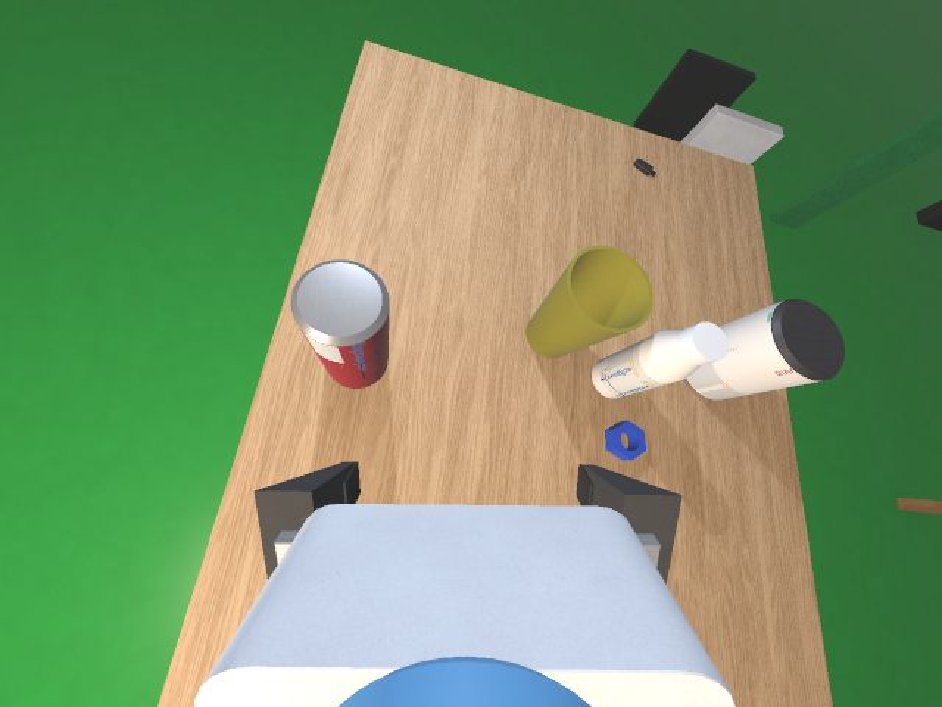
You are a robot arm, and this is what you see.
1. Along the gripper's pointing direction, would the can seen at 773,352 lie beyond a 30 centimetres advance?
No
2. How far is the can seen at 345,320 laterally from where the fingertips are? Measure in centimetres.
That's 6.8 centimetres to the left.
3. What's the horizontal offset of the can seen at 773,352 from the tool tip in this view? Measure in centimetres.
About 25.5 centimetres to the right.
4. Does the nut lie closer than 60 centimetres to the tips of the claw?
Yes
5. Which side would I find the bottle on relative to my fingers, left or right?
Right, I think.
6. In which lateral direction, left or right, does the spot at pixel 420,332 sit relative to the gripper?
Left, that's it.
